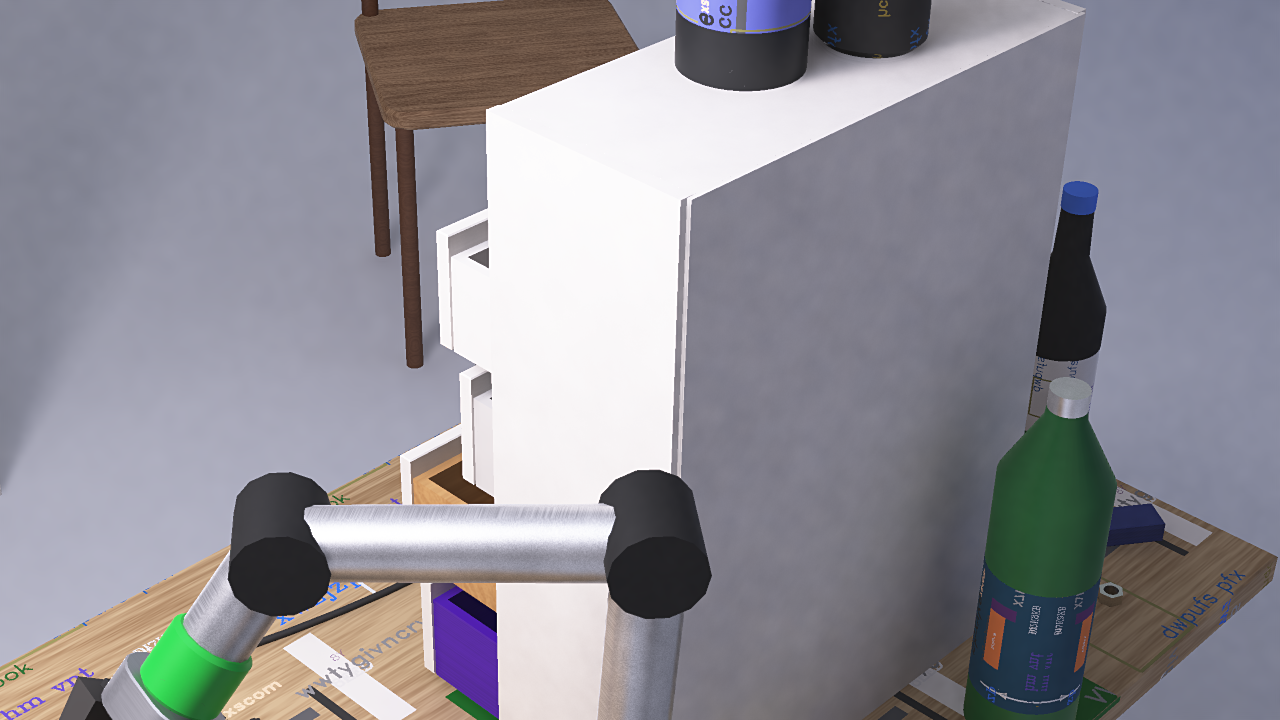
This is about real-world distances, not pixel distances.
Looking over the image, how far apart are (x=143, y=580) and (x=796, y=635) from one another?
5.233 ft

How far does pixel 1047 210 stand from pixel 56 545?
1848 millimetres

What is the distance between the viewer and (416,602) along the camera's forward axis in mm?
1729

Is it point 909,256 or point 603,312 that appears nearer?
point 603,312

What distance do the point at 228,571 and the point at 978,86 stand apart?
0.594m

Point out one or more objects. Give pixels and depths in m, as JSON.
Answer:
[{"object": "block", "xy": [1135, 525], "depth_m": 1.808}]

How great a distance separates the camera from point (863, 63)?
1.355 metres

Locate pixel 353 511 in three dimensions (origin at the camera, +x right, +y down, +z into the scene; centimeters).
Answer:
(-16.2, 8.6, 115.1)

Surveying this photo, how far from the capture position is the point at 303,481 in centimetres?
118.1

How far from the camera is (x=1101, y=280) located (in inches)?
142.77

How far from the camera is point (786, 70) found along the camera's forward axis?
1.317 m

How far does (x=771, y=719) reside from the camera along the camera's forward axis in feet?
4.941

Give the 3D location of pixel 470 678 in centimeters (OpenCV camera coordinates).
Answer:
(-13.3, 25.0, 159.9)

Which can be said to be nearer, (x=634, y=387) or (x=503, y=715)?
(x=634, y=387)

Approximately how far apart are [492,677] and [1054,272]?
0.607 m

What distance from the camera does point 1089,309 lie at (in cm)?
177.6

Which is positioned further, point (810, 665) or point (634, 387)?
point (810, 665)

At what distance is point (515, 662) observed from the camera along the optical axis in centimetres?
150.6
